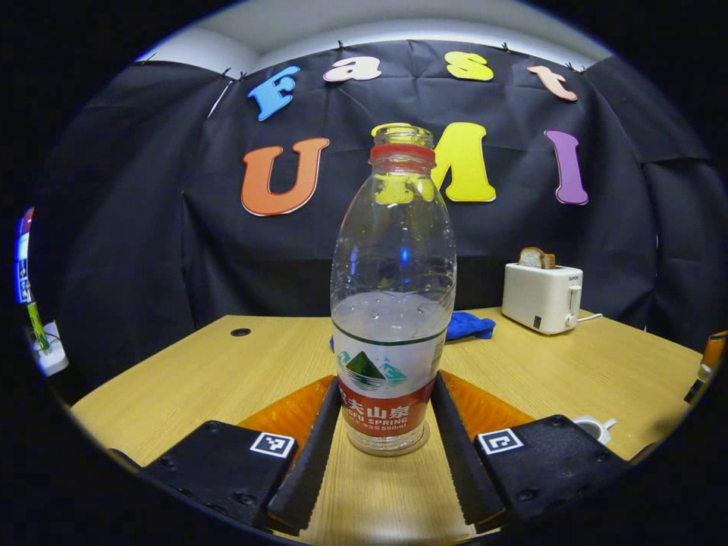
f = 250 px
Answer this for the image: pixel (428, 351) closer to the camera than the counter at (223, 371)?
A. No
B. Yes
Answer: B
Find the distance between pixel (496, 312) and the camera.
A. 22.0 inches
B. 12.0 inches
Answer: A
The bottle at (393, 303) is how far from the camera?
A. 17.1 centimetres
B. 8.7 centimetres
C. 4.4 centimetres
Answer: B
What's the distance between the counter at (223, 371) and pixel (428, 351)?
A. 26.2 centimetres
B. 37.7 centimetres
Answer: B
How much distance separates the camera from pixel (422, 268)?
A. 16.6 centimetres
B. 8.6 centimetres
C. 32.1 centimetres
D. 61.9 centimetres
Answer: B
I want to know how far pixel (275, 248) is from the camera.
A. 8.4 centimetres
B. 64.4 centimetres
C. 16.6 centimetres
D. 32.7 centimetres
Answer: B
